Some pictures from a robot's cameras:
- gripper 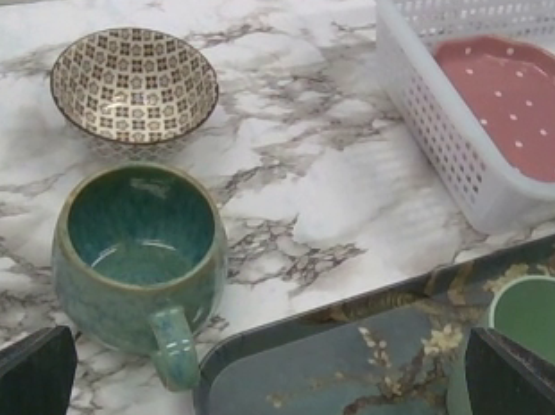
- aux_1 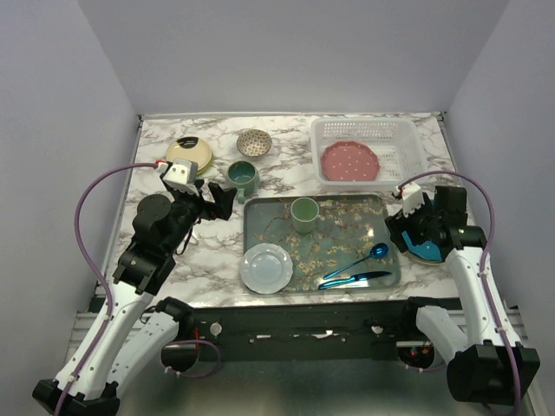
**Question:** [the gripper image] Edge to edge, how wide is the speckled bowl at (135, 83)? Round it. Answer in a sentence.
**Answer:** Side to side, the width of the speckled bowl at (135, 83) is about 4 inches.

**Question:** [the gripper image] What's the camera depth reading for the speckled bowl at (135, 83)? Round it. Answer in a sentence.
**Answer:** From where the picture was taken, the speckled bowl at (135, 83) is about 22 inches away.

